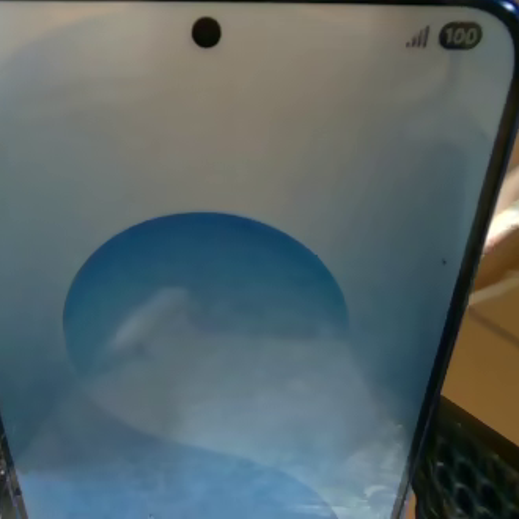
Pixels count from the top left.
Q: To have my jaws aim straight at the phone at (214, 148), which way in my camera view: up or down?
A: Going by the hand-eye camera, the hand must shift toward the phone up.
